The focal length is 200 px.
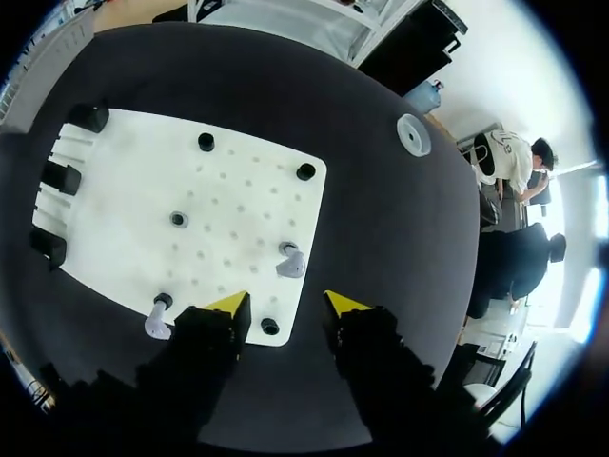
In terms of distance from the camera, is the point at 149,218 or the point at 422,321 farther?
the point at 422,321

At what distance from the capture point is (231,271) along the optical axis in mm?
137

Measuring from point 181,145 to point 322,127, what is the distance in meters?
0.130

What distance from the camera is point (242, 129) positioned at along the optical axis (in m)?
0.156

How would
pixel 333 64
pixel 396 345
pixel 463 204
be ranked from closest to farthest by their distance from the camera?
1. pixel 396 345
2. pixel 333 64
3. pixel 463 204

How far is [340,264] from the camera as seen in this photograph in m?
0.171

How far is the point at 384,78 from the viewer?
3.458 ft

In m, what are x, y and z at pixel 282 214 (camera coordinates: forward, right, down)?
(0.152, -0.008, -0.006)

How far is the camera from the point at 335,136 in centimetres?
18.4

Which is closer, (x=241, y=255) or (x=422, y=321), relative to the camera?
(x=241, y=255)

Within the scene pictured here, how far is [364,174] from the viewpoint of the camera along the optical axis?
0.622 ft

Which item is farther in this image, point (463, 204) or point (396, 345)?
point (463, 204)

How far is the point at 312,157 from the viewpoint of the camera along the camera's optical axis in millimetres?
166

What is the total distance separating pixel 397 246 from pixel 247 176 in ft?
0.542

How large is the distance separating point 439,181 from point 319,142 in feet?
0.667

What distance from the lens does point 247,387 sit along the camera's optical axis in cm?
13.3

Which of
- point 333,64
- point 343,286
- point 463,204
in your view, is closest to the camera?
point 343,286

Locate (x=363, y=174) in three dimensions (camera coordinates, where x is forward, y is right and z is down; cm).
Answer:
(18.9, 7.0, -4.7)

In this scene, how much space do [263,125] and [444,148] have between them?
312mm

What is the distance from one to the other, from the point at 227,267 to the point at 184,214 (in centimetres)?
4.8

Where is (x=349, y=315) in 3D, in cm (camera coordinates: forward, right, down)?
(8.4, 2.7, 4.4)

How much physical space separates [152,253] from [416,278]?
0.267m

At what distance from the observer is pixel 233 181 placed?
0.144 m
